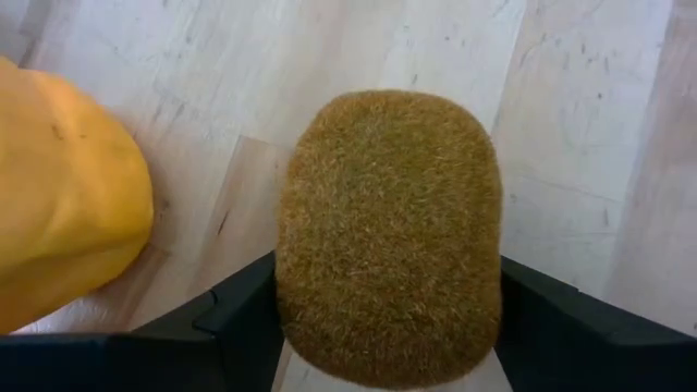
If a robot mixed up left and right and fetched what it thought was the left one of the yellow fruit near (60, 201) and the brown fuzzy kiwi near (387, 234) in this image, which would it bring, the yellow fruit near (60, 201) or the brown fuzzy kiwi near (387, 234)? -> the brown fuzzy kiwi
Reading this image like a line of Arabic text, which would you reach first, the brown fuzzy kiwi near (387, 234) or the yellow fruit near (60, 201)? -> the brown fuzzy kiwi
